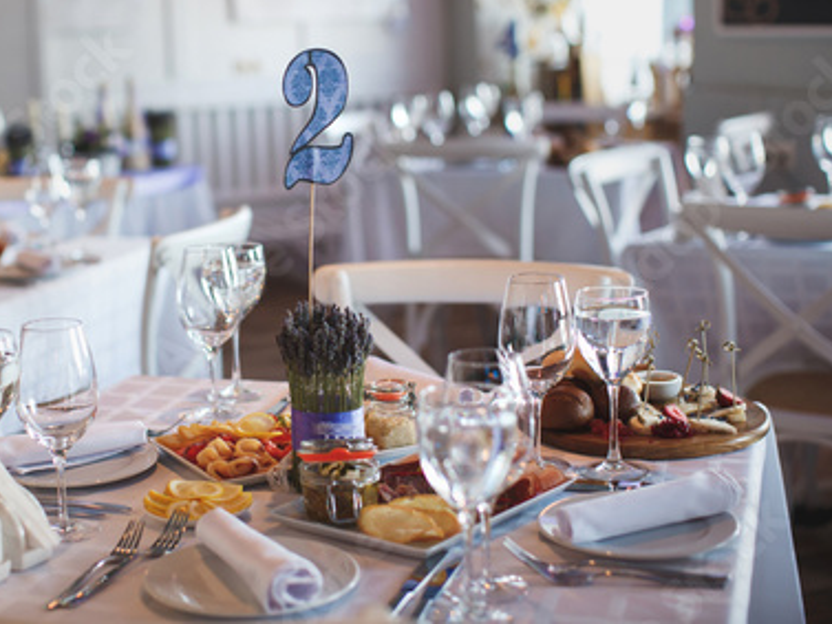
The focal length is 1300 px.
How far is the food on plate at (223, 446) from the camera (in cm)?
149.7
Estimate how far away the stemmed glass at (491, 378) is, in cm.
119.8
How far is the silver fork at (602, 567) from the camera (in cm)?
114.4
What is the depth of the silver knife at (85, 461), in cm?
147.7
